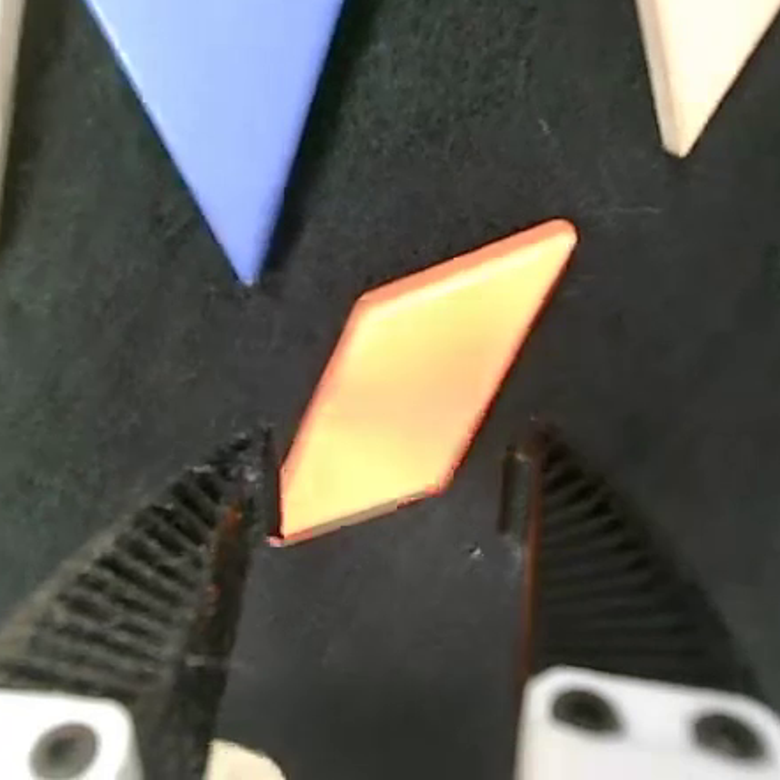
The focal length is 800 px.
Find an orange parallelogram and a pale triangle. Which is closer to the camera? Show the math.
Orange parallelogram: at (420, 382), depth ≈ 13.5 cm
Pale triangle: at (712, 13), depth ≈ 11.1 cm
Comparison: 11.1 < 13.5
Closer: pale triangle
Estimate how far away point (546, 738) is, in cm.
7.2
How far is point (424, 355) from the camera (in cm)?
13.3
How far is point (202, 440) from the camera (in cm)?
14.4
